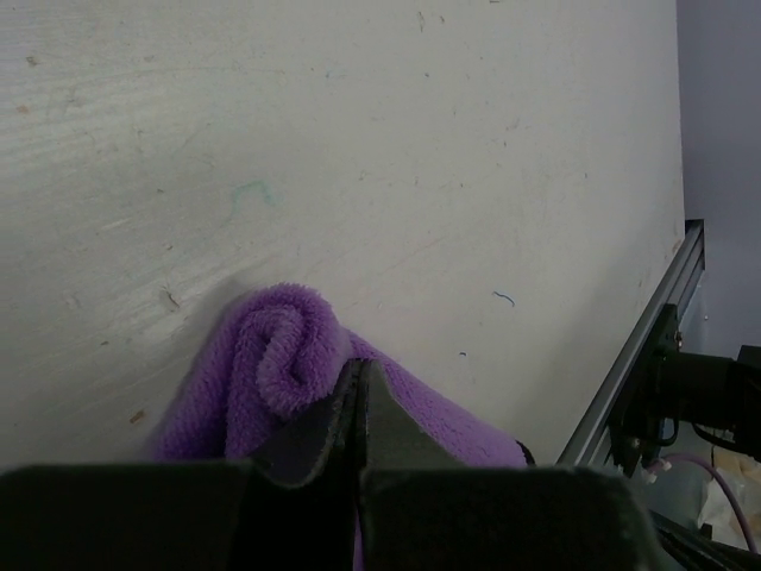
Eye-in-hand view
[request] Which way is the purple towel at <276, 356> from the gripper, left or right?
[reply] left
